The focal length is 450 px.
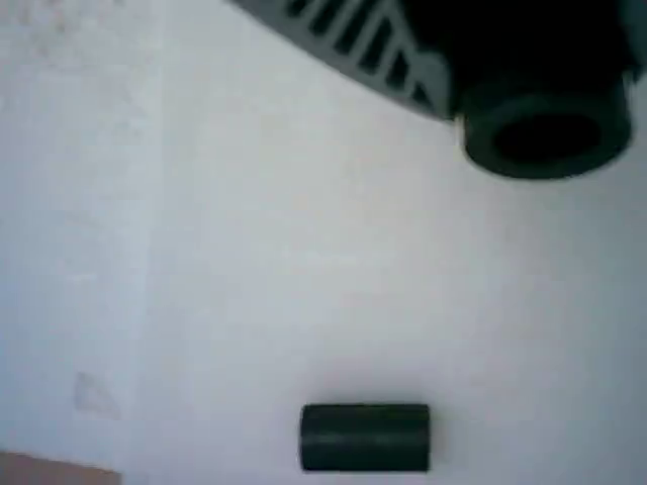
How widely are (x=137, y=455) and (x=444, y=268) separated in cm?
15.6

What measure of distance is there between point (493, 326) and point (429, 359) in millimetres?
29

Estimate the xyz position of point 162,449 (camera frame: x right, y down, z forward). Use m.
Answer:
(-0.076, 0.090, 0.200)

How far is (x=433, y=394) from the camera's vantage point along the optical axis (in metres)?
0.186

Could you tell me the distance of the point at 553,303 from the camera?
17.8 centimetres

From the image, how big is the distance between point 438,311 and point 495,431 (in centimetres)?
5.3

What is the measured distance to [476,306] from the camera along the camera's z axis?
181 mm

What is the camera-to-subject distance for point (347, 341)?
0.619ft

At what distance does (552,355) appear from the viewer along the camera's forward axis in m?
0.179

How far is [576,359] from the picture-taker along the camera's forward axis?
7.00 inches

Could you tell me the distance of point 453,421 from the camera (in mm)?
185

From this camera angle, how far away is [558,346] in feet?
0.585

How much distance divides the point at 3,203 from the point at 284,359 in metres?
0.143

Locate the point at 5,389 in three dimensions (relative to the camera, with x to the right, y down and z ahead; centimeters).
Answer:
(-15.1, 6.7, 20.7)
